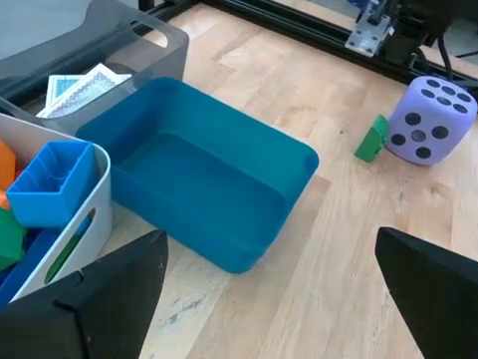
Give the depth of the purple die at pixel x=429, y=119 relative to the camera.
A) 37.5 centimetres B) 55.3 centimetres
A
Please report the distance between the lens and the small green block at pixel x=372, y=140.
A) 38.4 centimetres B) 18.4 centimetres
A
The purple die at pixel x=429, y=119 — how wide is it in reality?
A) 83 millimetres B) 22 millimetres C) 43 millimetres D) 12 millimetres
A
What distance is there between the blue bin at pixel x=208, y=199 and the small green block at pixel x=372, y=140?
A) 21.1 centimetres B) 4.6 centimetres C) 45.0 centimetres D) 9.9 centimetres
A
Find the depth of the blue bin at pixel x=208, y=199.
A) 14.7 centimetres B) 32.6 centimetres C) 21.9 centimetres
B
